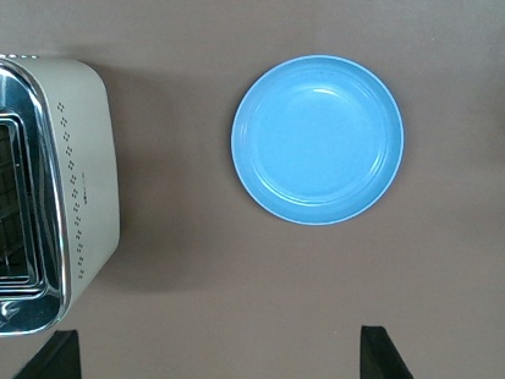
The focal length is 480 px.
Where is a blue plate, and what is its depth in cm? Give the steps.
Position in the image: (318, 131)
Edge pixels: (231, 139), (402, 139)
Span in pixels = 402 - 231 = 171 px
Real span: about 20.0 cm
Distance from the camera = focal length * real span / span in pixels = 480 * 20.0 / 171 = 56.1 cm
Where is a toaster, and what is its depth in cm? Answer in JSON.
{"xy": [22, 121], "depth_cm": 38.7}
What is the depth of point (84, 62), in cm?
55.7
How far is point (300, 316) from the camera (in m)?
0.618
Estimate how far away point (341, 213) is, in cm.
57.3
